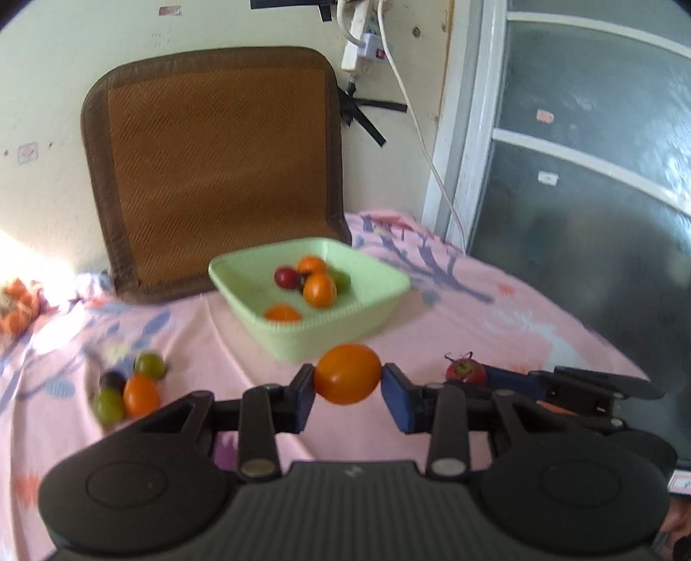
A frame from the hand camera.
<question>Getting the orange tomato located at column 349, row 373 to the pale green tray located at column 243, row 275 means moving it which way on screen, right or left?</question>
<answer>Left.</answer>
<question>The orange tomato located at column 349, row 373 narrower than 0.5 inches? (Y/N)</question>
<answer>N.</answer>
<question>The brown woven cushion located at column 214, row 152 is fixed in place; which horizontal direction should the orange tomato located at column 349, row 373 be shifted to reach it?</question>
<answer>Left.</answer>
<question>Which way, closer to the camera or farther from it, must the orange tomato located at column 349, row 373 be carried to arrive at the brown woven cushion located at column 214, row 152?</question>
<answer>Farther.</answer>
